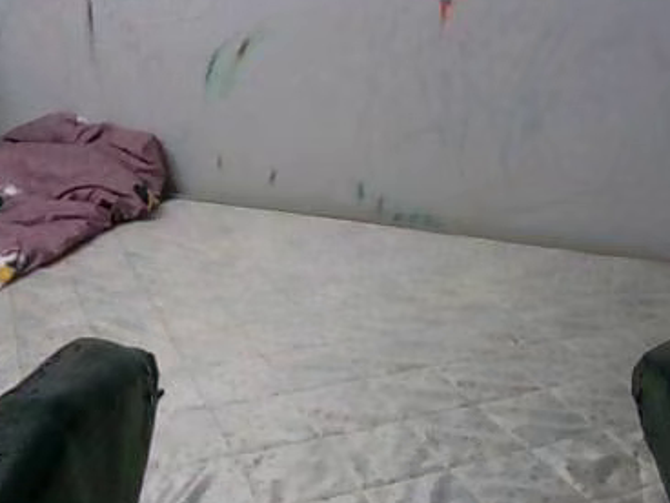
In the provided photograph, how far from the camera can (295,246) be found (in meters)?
1.259

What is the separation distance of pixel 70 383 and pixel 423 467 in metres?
0.665

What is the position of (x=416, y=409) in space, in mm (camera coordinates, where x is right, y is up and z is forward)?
(89, -173, 799)

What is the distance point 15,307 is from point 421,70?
743 millimetres

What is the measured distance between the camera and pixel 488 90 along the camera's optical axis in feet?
4.057

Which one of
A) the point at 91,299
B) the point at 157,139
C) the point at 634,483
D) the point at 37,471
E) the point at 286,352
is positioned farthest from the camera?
the point at 157,139

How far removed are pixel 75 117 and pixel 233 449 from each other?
106.2 centimetres

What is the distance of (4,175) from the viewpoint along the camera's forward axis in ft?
4.679

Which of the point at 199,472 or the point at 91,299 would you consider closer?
the point at 199,472

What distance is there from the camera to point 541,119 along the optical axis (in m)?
1.216

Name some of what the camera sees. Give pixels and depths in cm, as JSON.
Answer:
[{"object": "scuffed white wall", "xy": [496, 50], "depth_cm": 121.3}]

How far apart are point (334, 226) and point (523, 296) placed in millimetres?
412

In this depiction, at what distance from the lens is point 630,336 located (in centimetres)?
94.6

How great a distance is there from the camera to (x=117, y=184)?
1396 mm

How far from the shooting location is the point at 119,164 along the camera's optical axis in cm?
144.4

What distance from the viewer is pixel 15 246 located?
3.962 ft

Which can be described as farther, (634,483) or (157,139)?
(157,139)

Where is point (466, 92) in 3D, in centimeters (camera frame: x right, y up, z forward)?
(21.9, 26.2, 125.2)
